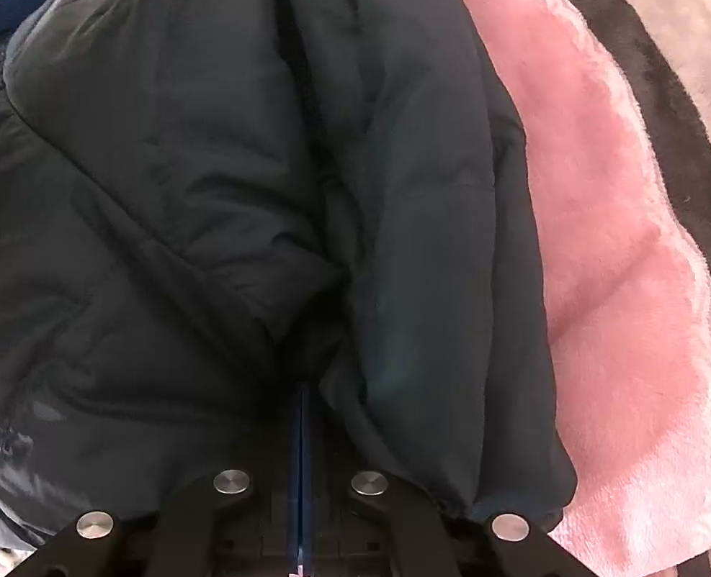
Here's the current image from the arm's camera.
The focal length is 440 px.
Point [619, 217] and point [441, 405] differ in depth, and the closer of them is point [441, 405].
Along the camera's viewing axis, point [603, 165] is 13 cm out.
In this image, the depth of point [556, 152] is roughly 14 cm.
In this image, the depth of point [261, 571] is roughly 6 cm.
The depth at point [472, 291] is 9 cm.
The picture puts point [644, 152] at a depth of 13 cm.
